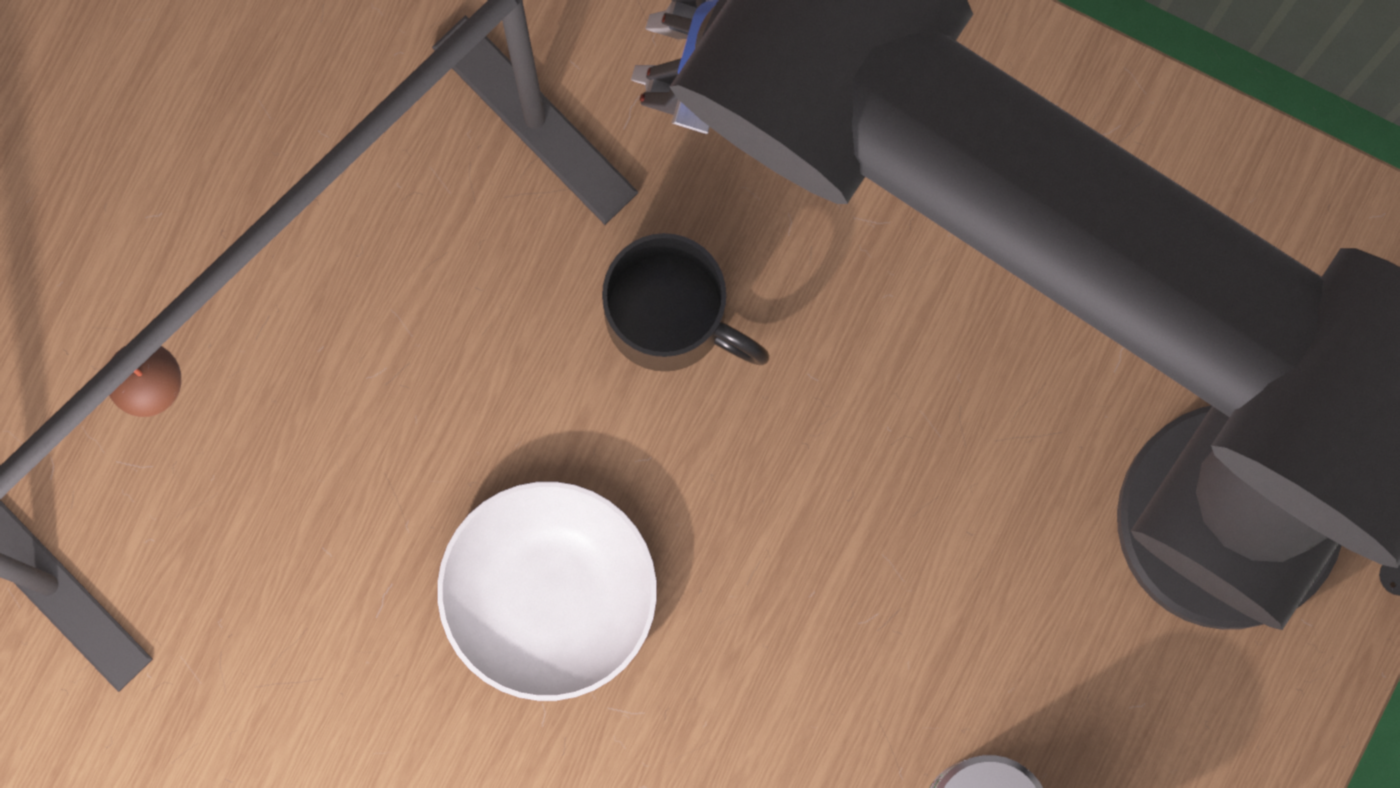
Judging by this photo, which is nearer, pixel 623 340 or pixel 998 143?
pixel 998 143

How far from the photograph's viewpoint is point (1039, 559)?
9.941 ft

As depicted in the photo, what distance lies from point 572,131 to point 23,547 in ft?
1.441

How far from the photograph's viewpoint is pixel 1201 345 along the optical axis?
2.325 meters

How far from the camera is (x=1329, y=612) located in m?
3.027

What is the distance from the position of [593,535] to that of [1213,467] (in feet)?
1.542

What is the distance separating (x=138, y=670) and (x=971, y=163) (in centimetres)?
86.6

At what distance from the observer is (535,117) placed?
9.832 feet

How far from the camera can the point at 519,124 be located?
304.4 cm

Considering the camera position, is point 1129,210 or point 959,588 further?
point 959,588

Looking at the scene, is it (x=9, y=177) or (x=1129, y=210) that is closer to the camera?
(x=1129, y=210)

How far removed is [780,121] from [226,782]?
823 mm

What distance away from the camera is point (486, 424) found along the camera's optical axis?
9.965ft

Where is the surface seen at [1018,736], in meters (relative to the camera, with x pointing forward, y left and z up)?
(3.019, -0.203, -0.218)

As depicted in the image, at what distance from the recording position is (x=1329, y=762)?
3.018 m

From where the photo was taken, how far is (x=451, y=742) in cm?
301.8

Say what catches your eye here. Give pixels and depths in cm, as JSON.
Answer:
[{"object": "bowl", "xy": [546, 591], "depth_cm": 302.3}]

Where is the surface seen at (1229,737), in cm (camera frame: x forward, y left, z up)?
(301.9, -33.7, -21.9)
